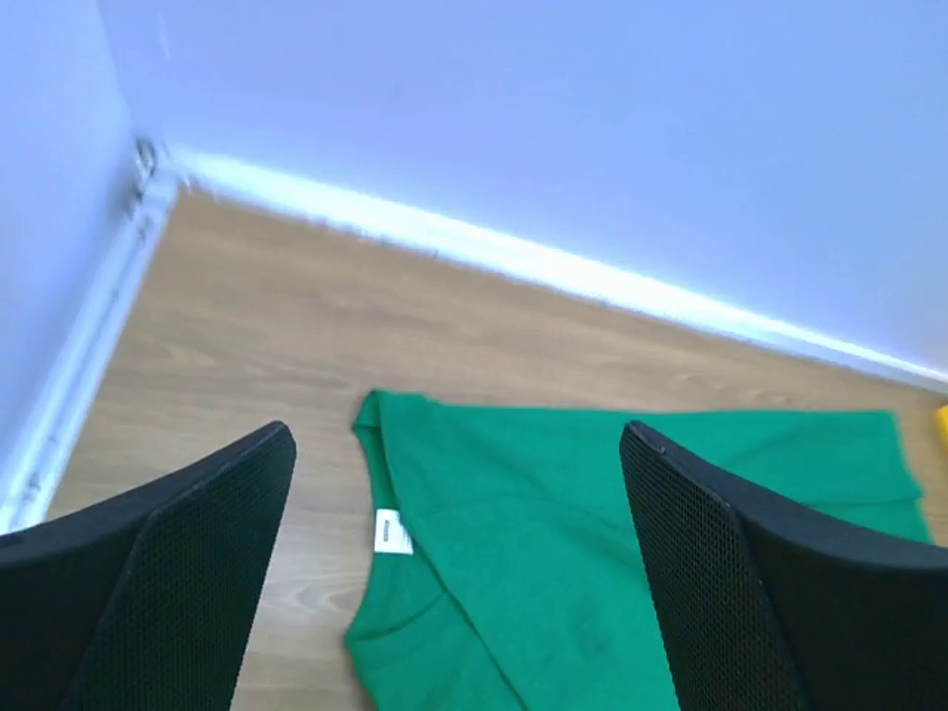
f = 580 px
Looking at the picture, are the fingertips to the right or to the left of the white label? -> right
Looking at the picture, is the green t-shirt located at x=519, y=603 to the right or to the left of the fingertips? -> right
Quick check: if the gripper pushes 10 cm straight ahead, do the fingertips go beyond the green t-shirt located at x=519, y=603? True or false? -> true
